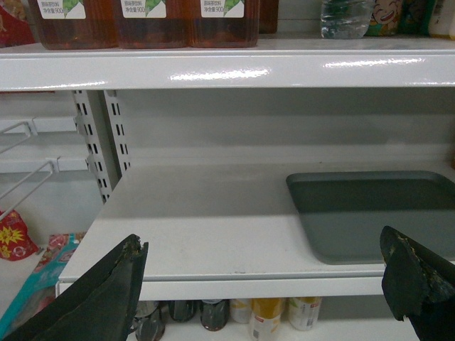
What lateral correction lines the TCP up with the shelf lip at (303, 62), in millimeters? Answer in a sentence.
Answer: In the left-right direction, the shelf lip at (303, 62) is displaced from the claw by 52 millimeters to the right.
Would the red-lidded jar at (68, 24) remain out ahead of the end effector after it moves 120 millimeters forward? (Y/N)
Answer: Y
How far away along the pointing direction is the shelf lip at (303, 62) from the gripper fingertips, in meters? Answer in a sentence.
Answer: Projected onto the approach axis, the distance from the fingertips to the shelf lip at (303, 62) comes to 0.185 meters.
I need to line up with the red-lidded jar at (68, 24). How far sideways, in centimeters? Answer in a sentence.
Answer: The left/right gap between the gripper fingers and the red-lidded jar at (68, 24) measures 16.4 centimeters to the left.
